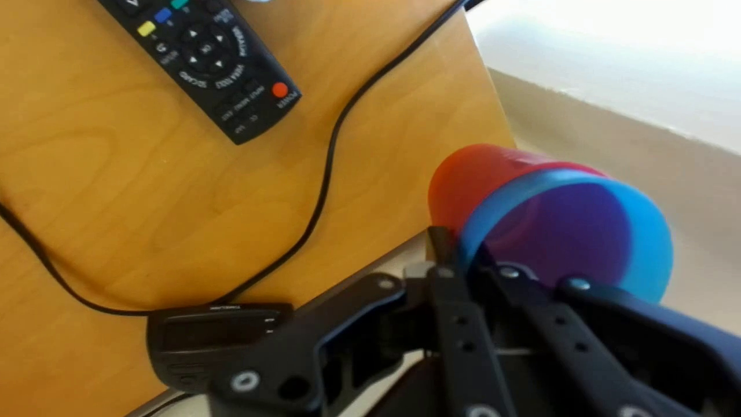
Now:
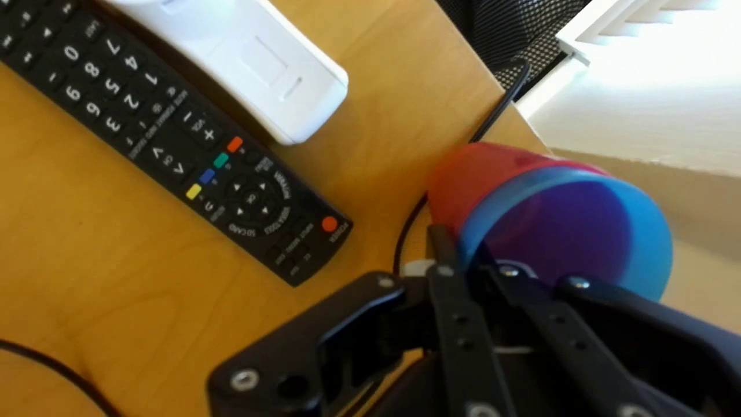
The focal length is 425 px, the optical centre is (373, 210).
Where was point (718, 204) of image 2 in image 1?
[598, 134]
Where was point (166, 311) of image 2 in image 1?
[100, 150]
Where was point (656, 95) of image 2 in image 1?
[580, 34]
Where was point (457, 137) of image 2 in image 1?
[410, 31]
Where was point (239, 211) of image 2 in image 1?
[193, 59]
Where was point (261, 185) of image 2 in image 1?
[218, 37]
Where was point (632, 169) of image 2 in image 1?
[544, 95]
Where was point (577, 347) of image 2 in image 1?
on the gripper
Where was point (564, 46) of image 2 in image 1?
out of view
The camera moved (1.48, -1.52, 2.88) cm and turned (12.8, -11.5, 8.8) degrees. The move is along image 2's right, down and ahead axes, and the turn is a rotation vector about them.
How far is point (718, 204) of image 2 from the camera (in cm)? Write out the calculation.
In image 1: (598, 134)
Lens distortion: small
With the camera's turn undone = (598, 134) rotated by (-12.8, 11.5, -8.8) degrees = (705, 182)
Shift in y = 182 - 204 = -22 px
Pixels from centre = 182 - 210 = -28 px
Depth = (focal length × move down - pixels from centre × move ahead) / shift = (425 × (-1.52) - (-28) × 2.88) / (-22) = (-646 - (-80.64)) / (-22) = -565.36 / (-22) = 25.7 cm
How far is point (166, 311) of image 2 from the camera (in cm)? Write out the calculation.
In image 1: (100, 150)
Lens distortion: small
With the camera's turn undone = (100, 150) rotated by (-12.8, 11.5, -8.8) degrees = (209, 279)
Shift in x = 209 - 166 = 43 px
Pixels from centre = 209 - 373 = -164 px
Depth = (focal length × move right - pixels from centre × move ahead) / shift = (425 × 1.48 - (-164) × 2.88) / 43 = (629 - (-472.32)) / 43 = 1101.32 / 43 = 25.6 cm
